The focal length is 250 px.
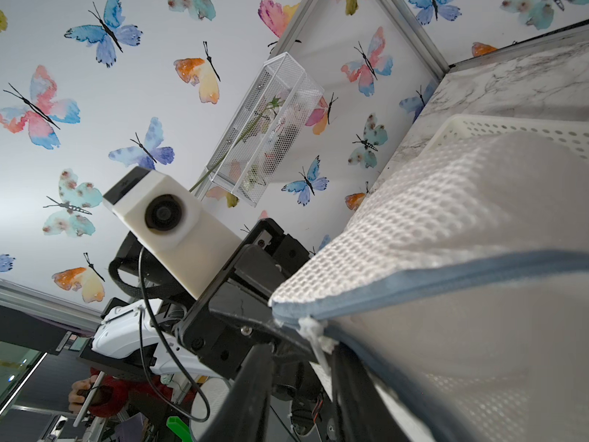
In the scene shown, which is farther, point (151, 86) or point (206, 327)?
point (151, 86)

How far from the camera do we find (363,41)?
0.649 m

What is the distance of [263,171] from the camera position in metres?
0.500

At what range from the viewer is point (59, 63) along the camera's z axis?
511 mm

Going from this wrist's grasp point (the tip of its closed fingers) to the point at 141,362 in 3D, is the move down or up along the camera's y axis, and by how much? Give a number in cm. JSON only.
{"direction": "down", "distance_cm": 17.3}

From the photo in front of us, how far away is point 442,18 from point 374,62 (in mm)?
168

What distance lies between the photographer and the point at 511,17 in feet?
1.654

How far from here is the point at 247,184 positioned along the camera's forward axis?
1.624ft

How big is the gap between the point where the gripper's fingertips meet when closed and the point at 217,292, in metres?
0.072

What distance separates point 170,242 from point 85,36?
0.640 m

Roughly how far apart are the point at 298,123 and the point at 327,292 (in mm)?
460

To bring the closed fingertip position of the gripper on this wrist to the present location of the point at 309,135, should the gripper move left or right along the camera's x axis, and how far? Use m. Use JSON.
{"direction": "right", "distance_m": 0.041}

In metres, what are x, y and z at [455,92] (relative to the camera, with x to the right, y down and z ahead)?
(0.399, -0.298, 0.610)

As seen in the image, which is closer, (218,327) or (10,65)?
(218,327)

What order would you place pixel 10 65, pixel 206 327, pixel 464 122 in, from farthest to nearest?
pixel 10 65 > pixel 464 122 > pixel 206 327

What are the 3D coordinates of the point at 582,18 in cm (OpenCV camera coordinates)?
(51.6, -33.9, 43.7)

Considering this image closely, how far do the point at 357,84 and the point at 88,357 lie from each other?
78.9 centimetres

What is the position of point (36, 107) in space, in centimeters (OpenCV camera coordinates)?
(-54.1, -22.1, 51.9)

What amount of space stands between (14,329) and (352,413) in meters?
0.968

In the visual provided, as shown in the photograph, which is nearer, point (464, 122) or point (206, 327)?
point (206, 327)

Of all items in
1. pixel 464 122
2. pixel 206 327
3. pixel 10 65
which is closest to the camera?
pixel 206 327

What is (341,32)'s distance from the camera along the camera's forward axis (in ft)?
2.068

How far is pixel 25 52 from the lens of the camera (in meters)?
0.491

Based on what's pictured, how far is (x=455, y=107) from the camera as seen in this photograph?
58.2 centimetres

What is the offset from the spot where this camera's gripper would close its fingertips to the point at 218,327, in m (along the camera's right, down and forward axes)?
(-0.047, 0.010, 0.055)

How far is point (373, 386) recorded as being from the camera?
0.073 metres

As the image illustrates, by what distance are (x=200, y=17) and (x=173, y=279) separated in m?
0.595
